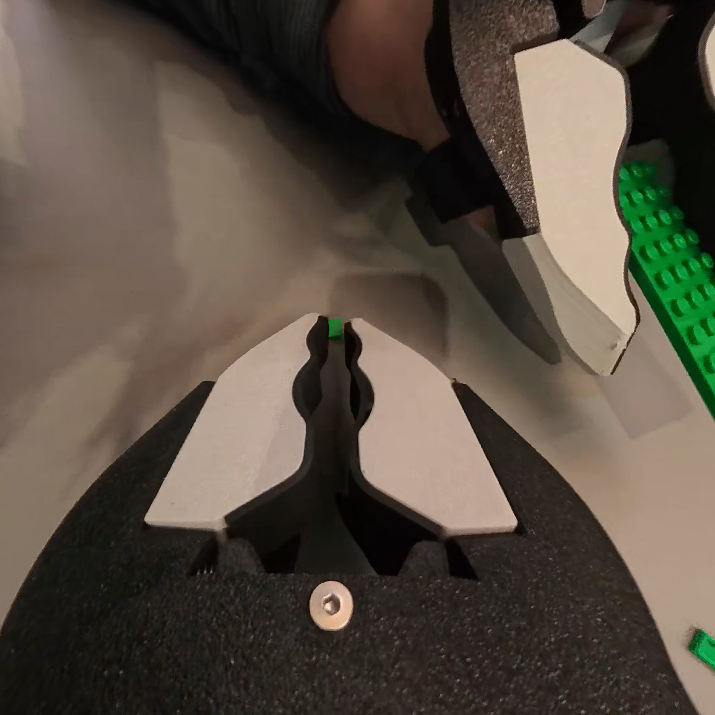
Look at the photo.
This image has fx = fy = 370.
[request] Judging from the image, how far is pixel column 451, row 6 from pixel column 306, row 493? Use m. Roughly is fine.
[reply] 0.11 m
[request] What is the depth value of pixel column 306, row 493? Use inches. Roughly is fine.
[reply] 3 in
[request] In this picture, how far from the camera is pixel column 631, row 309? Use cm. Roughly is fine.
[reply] 11 cm
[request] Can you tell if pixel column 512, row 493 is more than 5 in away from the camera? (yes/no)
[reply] no
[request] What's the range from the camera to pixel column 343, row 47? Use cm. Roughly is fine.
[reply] 13 cm
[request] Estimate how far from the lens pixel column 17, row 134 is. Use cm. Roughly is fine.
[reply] 16 cm
